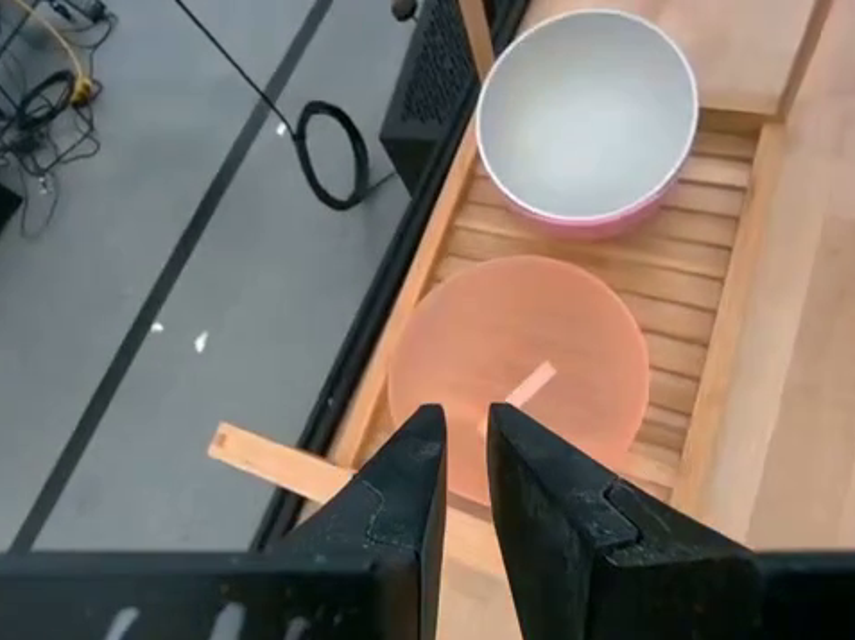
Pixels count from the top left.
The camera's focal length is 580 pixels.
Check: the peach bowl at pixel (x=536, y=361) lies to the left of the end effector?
No.

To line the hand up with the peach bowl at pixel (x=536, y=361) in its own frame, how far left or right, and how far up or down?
Right 0.075 m, down 0.119 m.

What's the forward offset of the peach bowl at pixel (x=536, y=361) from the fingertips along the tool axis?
About 0.312 m.

